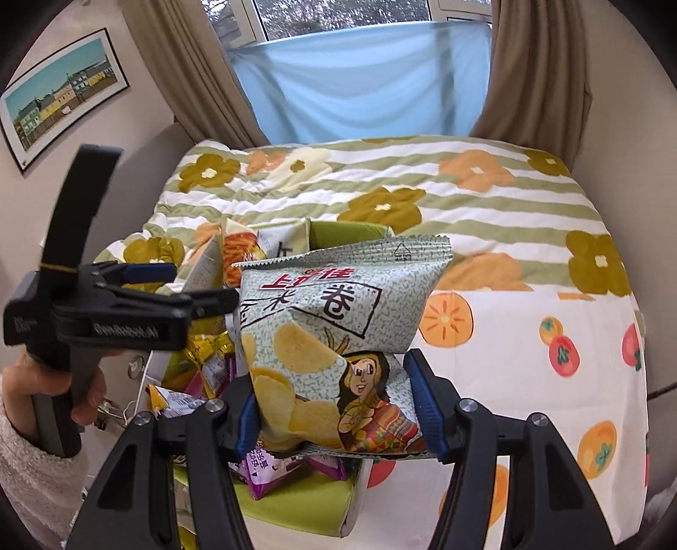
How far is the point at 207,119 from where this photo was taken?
1.100 metres

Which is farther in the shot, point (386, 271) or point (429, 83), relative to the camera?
point (429, 83)

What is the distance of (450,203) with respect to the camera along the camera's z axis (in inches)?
27.78

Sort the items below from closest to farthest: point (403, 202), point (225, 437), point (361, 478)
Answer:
point (225, 437) → point (361, 478) → point (403, 202)

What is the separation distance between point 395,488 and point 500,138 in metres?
1.393

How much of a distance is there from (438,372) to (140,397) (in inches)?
14.06

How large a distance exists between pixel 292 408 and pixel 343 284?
0.048 metres

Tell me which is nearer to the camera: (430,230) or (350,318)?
(350,318)

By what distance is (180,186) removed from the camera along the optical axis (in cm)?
94.0

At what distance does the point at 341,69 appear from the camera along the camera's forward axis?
3.174ft

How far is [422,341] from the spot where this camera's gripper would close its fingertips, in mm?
214

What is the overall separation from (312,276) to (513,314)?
0.325 meters

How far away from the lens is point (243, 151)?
1.161 metres

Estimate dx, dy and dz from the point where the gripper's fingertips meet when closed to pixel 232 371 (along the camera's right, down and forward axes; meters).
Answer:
(-0.109, 0.048, 0.111)

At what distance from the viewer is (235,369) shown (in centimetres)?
24.1

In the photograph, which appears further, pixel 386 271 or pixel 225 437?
pixel 386 271

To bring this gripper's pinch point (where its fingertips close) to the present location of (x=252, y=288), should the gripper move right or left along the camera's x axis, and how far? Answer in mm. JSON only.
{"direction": "left", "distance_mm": 38}

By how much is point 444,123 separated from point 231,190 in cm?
112.8

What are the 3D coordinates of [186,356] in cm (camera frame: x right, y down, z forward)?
(-19.1, 8.6, 28.0)

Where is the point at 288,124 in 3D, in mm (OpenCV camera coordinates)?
(-294, -960, 1283)

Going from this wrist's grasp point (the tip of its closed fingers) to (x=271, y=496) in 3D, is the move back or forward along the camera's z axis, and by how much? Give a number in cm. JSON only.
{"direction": "forward", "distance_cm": 4.3}

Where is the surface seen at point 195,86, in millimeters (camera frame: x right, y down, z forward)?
(-768, -1086, 912)

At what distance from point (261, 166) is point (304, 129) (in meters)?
0.458

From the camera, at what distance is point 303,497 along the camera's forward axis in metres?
0.180

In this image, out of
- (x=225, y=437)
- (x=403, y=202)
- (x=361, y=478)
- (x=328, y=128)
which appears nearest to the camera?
(x=225, y=437)

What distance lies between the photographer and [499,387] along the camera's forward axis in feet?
0.830

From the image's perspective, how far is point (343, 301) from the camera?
0.090 m
